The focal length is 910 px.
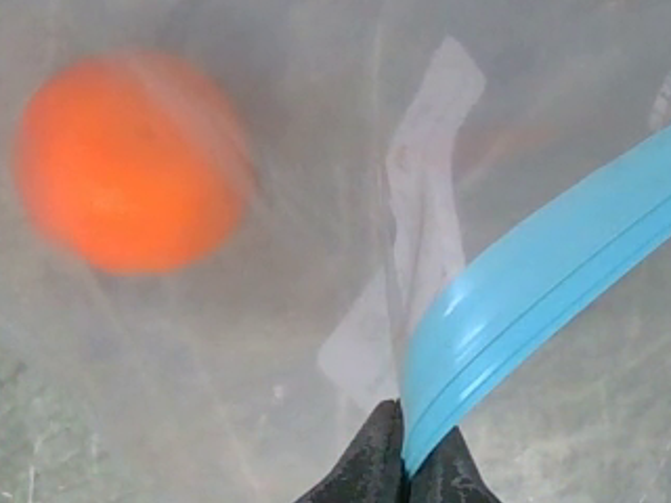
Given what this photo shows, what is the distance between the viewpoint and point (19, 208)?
375mm

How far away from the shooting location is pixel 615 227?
0.366ft

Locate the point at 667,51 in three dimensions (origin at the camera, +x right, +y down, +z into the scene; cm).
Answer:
(12.3, -7.4, 32.6)

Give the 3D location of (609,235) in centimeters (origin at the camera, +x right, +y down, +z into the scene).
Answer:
(3.4, -0.2, 11.1)

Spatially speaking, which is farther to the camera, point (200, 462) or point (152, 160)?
point (200, 462)

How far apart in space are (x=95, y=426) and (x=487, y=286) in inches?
11.97

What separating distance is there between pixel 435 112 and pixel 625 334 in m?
0.113

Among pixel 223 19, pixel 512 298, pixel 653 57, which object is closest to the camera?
pixel 512 298

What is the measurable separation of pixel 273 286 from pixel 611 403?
0.141m

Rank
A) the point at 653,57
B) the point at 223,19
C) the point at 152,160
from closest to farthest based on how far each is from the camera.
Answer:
the point at 152,160
the point at 653,57
the point at 223,19

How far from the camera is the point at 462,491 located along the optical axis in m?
0.101

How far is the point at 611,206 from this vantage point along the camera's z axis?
11.4 cm

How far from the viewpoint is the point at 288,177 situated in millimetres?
355

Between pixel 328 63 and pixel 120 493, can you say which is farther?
pixel 120 493

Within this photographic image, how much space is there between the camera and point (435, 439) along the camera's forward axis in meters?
0.117

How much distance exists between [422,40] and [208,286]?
12.6 centimetres

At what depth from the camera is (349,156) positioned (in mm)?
351

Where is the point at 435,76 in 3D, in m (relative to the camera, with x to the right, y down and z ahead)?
(0.038, -0.065, 0.341)

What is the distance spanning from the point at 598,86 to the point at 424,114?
0.066 meters

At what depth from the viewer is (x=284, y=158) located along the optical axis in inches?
13.97

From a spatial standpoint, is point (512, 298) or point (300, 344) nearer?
point (512, 298)

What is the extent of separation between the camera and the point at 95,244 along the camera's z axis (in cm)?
29.8

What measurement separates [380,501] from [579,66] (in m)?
0.267
